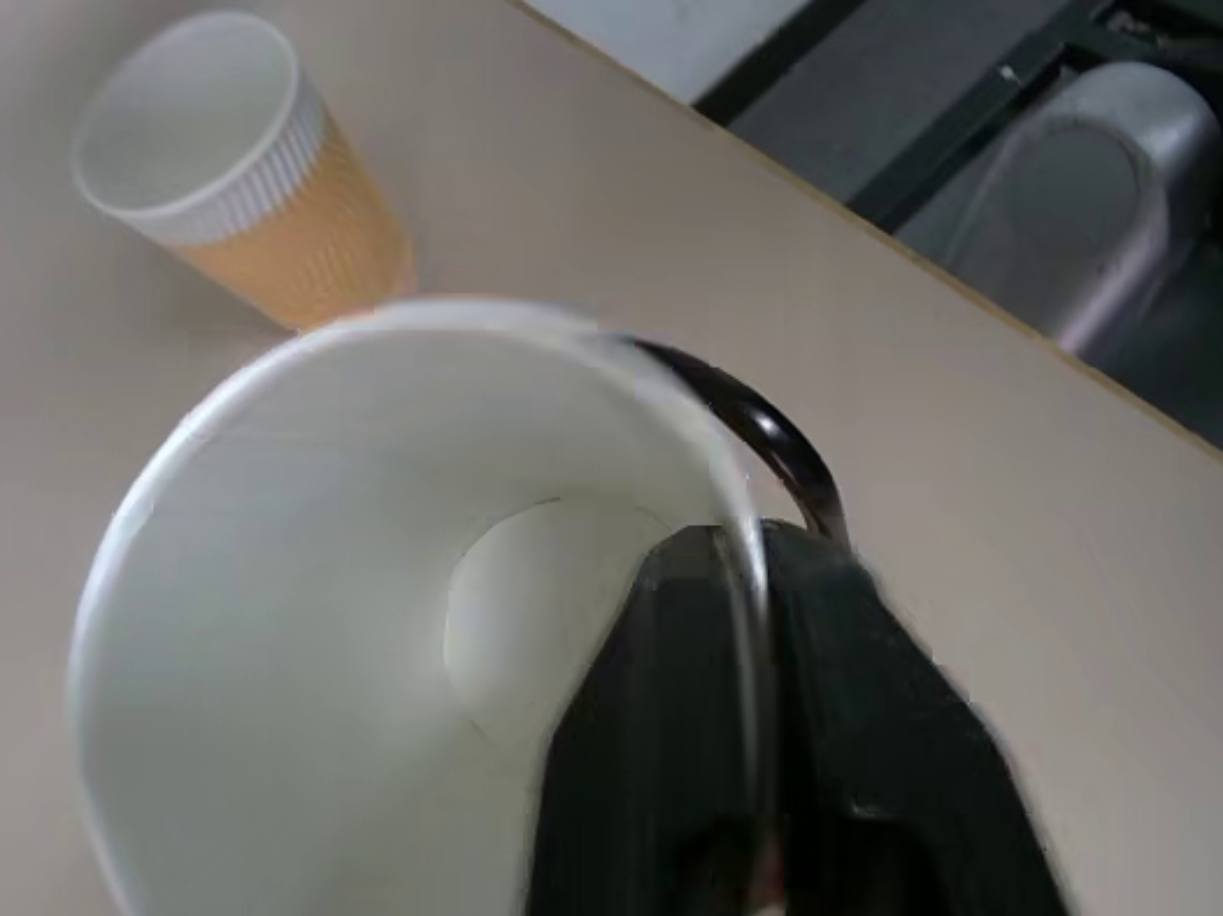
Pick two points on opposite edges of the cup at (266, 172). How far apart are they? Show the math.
Actual span ≈ 6.1 cm
Edge pixels: (154, 241), (339, 129)
Span in the image = √((339 − 154)² + (241 − 129)²) = 216 px
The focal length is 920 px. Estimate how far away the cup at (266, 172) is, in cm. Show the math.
Distance from the camera = focal length × actual span ÷ span in the image = 920 × 6.1 ÷ 216 = 26.0 cm
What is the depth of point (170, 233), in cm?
25.1
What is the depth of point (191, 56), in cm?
26.3
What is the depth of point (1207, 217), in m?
0.398
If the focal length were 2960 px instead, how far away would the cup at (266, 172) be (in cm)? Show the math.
Distance from the camera = focal length × actual span ÷ span in the image = 2960 × 6.1 ÷ 216 = 83.6 cm
